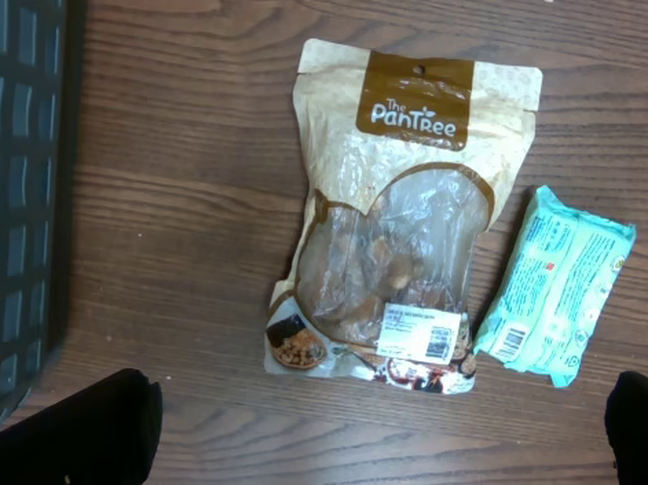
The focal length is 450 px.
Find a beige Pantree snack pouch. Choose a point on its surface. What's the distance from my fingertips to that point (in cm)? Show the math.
Where the fingertips would meet: at (365, 396), depth ≈ 9.5 cm
Beige Pantree snack pouch: at (417, 125), depth ≈ 28.0 cm
Ahead = object depth - fingertip depth = 28.0 - 9.5 = 18.5 cm
Right of the fingertips ≈ 3.1 cm
Down from the fingertips ≈ -10.5 cm
Straight-line distance = √(ahead² + right² + down²) = √(18.5² + 3.1² + (-10.5)²) = 21.5 cm
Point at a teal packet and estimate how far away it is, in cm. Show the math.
Pixel: (574, 245)
Opposite edges: (518, 370), (586, 213)
Apparent size = √((586 - 518)² + (370 - 213)²) = 171 px
Real size ≈ 11.7 cm
Depth = focal length · real size / apparent size = 450 · 11.7 / 171 = 30.8 cm
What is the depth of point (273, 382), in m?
0.328
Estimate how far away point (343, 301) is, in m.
0.290
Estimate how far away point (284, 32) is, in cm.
29.9
